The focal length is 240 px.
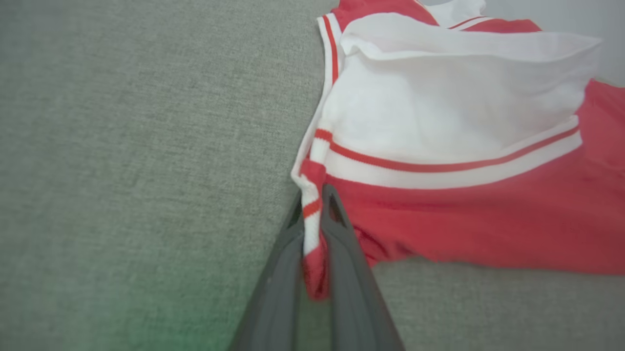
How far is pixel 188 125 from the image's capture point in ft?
0.354

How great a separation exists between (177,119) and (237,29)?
7.7 centimetres

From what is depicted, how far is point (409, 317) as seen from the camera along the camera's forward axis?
9.7 centimetres

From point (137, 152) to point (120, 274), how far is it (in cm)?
4.9

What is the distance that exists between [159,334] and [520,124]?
20.9 centimetres

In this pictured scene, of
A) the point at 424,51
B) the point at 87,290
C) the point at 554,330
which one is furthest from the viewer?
the point at 424,51

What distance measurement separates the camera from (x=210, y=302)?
0.084 meters

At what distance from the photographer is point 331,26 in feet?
0.523

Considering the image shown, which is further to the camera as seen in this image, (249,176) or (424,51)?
(424,51)

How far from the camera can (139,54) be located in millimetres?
120

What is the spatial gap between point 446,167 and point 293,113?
84 mm

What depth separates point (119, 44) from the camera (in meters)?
0.121

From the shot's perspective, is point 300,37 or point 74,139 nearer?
point 74,139

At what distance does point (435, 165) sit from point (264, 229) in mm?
91

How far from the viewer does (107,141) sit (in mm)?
98

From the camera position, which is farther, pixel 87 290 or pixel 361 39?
pixel 361 39

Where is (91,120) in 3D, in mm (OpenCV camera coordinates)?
(-97, -29, 100)

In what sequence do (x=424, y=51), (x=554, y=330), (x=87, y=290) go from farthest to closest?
(x=424, y=51)
(x=554, y=330)
(x=87, y=290)

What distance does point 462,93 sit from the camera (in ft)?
0.464

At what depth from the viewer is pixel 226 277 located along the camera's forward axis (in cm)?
8.8

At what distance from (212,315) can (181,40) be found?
0.142 meters

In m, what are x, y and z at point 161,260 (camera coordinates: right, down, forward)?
(-0.056, 0.028, 0.086)

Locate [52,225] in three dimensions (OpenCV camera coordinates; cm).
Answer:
(-9.6, 1.5, 8.2)
